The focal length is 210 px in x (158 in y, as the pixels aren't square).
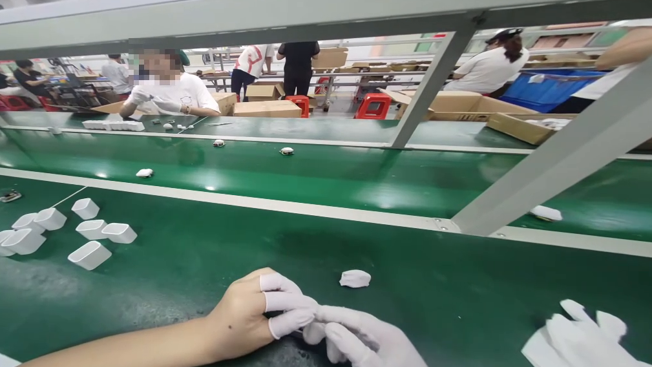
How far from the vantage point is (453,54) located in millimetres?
622

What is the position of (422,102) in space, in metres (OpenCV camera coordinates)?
(0.252, -0.307, 0.708)

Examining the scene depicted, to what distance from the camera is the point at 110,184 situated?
0.400 metres

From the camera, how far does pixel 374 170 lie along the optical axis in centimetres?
71.1

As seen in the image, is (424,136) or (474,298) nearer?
(474,298)

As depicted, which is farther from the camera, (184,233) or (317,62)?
(317,62)

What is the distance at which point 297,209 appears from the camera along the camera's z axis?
1.511ft

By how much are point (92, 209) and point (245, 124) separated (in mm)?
782

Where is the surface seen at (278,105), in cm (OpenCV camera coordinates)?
(-34.4, -77.4, 149.2)

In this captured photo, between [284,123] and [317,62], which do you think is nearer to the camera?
[284,123]

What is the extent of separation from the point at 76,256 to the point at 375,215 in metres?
0.555

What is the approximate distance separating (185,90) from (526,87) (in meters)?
3.676

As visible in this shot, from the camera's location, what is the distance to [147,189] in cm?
41.6

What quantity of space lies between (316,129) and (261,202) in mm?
612

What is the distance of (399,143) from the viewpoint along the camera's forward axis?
0.841 m

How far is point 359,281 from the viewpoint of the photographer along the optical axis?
1.135 ft

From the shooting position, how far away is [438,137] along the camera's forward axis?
1.003 meters

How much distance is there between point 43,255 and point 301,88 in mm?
3244

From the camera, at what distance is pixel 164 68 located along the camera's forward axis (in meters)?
0.728

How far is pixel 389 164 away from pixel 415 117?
0.649 ft

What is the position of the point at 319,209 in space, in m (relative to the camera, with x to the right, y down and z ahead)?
(-0.019, 0.074, 0.480)

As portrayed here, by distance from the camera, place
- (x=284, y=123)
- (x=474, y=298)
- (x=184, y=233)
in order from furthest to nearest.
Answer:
(x=284, y=123) > (x=474, y=298) > (x=184, y=233)

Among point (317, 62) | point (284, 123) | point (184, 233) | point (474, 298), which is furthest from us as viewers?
point (317, 62)
